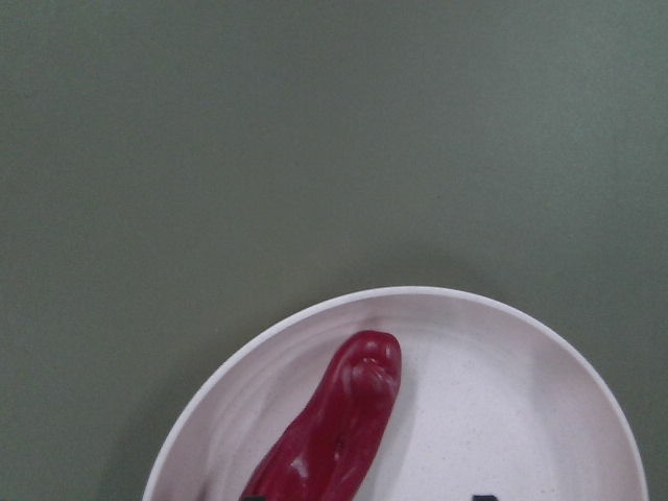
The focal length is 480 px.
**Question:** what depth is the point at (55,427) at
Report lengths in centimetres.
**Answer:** Approximately 19.3 centimetres.

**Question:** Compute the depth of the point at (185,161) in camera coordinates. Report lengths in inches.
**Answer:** Approximately 7.9 inches.

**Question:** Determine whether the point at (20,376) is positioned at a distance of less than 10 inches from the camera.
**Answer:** Yes.

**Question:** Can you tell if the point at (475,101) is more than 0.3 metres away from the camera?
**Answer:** No.

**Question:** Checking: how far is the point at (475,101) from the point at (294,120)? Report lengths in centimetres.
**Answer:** Approximately 8.2 centimetres.

